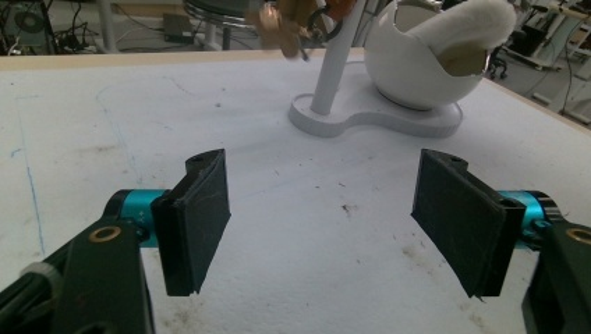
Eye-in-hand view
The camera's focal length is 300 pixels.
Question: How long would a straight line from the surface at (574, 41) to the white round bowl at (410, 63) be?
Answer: 436.1 centimetres

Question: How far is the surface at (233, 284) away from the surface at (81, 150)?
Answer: 14.2 centimetres

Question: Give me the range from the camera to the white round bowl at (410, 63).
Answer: 29.8 centimetres

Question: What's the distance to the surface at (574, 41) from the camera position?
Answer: 327.5 centimetres

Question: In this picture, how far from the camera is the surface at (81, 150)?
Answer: 20.4 centimetres

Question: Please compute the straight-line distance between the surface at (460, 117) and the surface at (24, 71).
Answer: 45.0 centimetres

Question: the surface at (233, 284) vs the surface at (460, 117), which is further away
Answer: The surface at (460, 117)

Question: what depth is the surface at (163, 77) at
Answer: 30.5 centimetres

